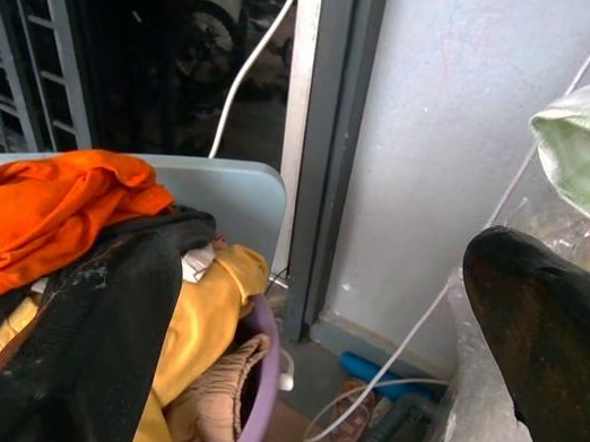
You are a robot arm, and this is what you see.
Along the camera's viewing axis, the spot at (475,257) is 10 cm out.
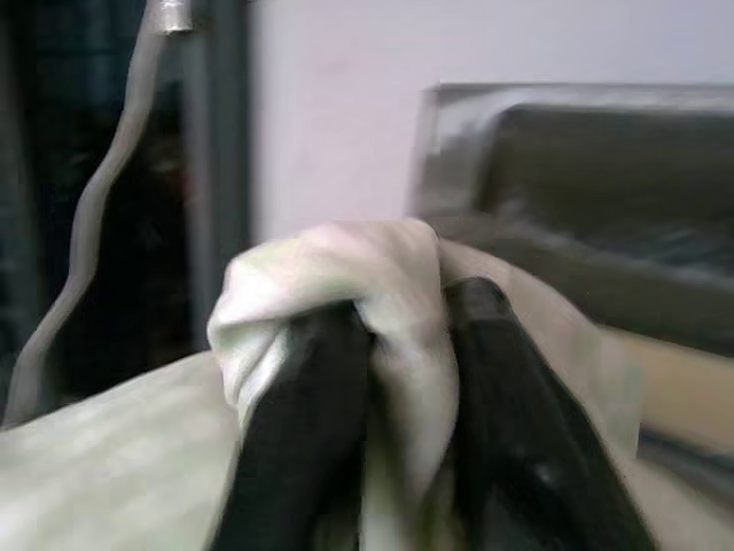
Along the camera's viewing axis, the spot at (439,507) is 7 cm out.
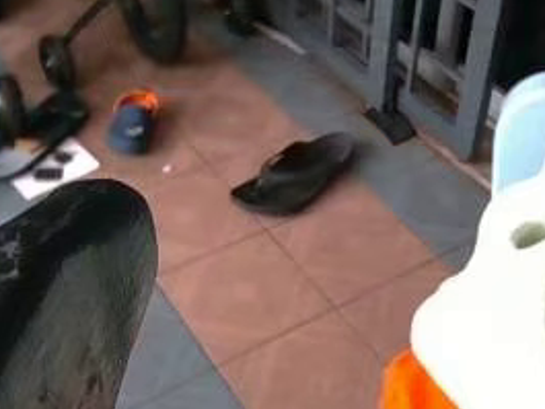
Along the camera's viewing axis, the spot at (348,241) is 121 cm out.
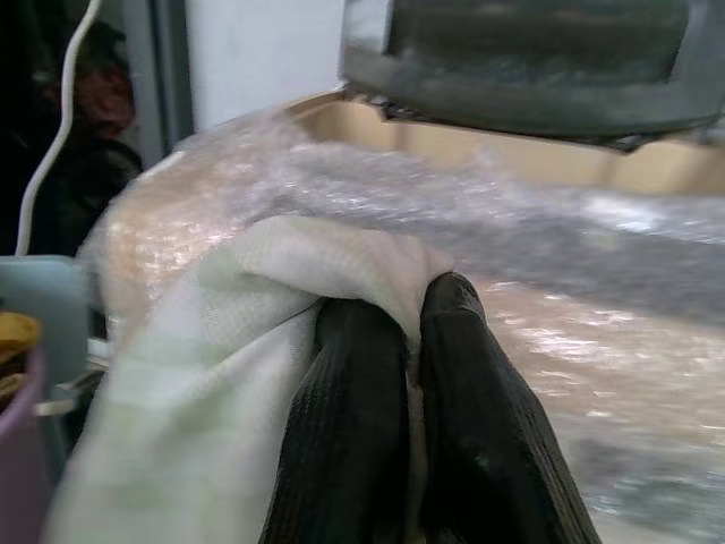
Along the camera's viewing axis, the pale green-checked cloth at (216,374) is 9 cm out.
